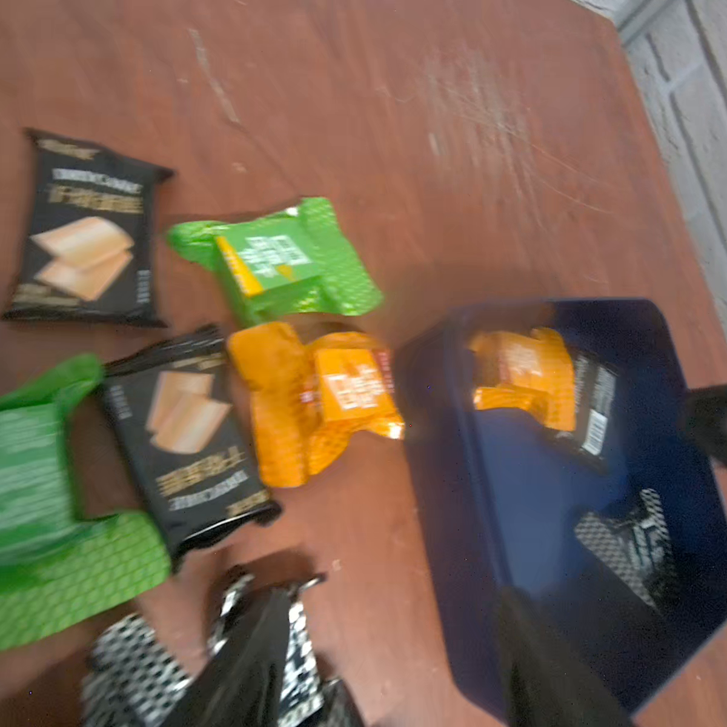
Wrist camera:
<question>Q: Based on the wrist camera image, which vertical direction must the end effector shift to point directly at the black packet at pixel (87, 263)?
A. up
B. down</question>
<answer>A</answer>
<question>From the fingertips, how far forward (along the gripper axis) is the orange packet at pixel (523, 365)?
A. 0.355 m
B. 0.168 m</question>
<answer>B</answer>
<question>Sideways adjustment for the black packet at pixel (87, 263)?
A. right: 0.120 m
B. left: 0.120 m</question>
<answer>B</answer>
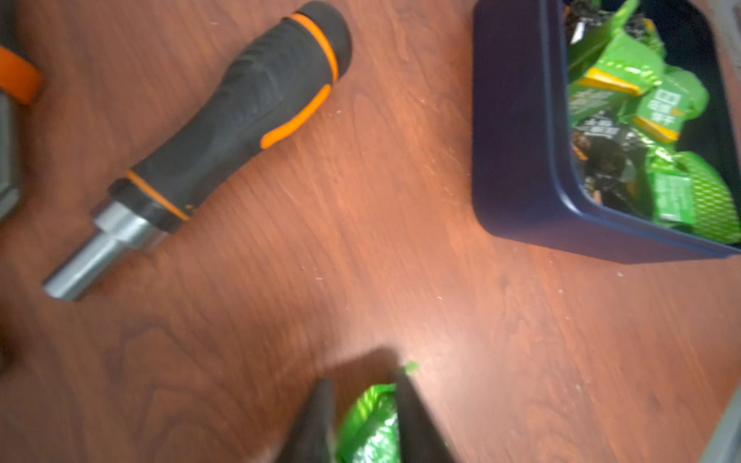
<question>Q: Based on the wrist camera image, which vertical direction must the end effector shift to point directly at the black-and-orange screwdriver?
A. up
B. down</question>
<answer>A</answer>
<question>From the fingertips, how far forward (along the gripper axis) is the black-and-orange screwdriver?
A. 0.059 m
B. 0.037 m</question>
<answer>A</answer>
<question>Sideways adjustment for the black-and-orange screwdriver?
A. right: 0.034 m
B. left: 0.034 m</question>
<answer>B</answer>
